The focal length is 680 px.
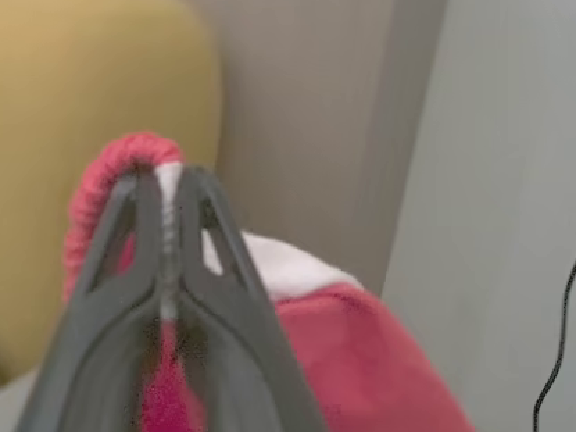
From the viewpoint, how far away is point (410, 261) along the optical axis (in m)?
1.20

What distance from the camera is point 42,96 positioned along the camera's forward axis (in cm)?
63.7

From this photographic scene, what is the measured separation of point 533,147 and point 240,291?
106.3 centimetres

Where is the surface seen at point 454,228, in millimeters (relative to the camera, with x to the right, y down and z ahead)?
(260, 16, 1157)

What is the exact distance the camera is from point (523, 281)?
1.14 m

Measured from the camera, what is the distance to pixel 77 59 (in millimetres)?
636

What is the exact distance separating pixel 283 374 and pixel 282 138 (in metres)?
0.82

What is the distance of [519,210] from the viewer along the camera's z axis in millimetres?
1111

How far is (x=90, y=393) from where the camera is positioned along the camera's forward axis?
6.6 centimetres

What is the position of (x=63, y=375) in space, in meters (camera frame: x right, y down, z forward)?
(-0.022, 0.016, 0.066)

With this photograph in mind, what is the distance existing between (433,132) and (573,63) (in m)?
0.22

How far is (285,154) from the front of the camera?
89.4 centimetres

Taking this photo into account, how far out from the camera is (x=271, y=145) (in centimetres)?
89.7

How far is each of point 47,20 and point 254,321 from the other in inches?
25.22

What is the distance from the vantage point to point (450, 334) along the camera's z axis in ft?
3.98

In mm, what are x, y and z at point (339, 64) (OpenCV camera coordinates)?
(62, -185, 837)

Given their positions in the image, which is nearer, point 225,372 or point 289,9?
point 225,372

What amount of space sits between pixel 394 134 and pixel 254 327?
3.034 feet

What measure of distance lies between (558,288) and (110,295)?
44.61 inches
